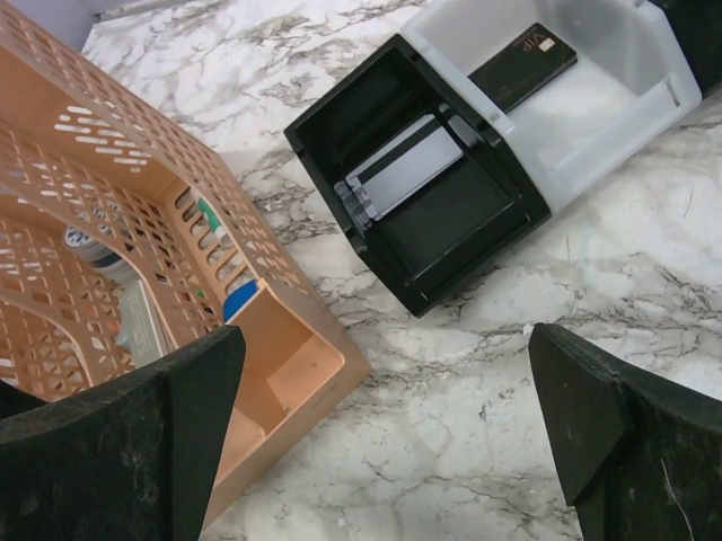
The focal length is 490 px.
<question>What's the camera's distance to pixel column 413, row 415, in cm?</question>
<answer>Approx. 35.4 cm</answer>
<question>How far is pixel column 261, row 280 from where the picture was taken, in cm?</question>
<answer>Approx. 34.3 cm</answer>
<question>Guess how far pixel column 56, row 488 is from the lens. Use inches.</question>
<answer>Approx. 2.9 in</answer>
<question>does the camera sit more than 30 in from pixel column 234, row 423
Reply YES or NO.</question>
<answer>NO</answer>
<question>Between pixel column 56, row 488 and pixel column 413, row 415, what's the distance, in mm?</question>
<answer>Approx. 301 mm</answer>
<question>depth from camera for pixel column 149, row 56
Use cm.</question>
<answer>Approx. 69.4 cm</answer>
